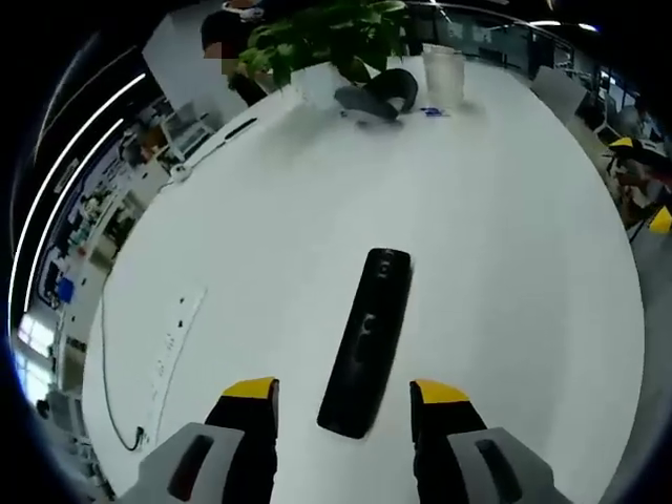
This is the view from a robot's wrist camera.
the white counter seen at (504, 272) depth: 6.5 inches
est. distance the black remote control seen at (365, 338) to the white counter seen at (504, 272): 5.4 inches
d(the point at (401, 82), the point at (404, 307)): 16.2 inches
